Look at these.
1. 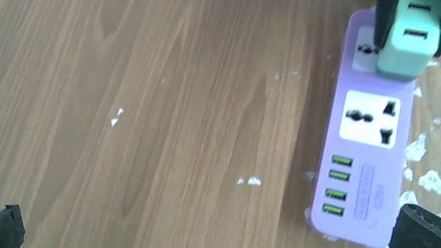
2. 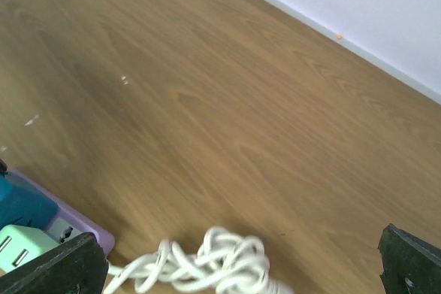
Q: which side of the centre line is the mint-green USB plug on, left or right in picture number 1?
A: Right.
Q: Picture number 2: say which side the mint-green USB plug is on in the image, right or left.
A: Left.
